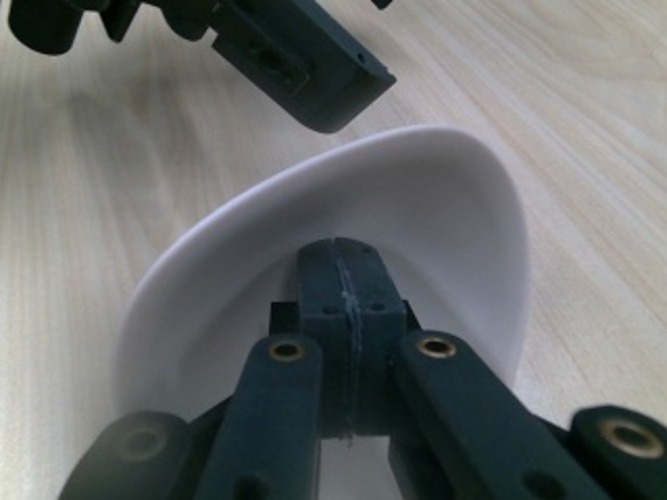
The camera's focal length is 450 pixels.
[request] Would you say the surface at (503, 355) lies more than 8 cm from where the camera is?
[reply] yes
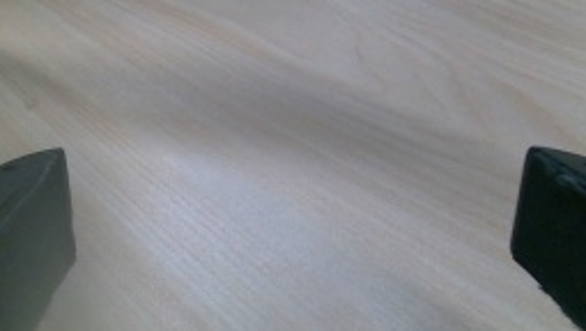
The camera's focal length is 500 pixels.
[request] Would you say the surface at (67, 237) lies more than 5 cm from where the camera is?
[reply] yes
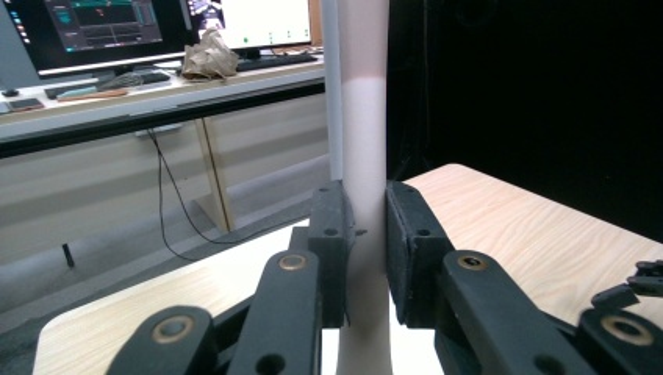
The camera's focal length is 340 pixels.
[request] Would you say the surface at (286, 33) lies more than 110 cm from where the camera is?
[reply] yes
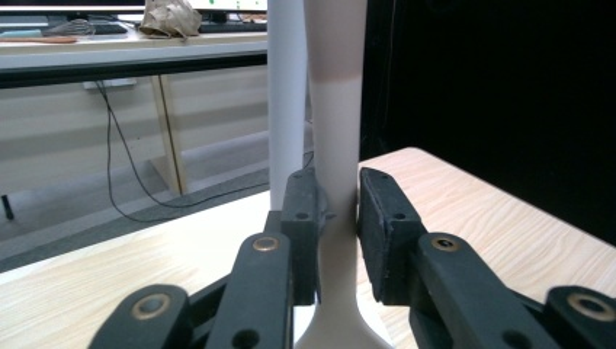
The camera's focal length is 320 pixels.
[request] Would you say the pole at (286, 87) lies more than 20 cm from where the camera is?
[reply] no
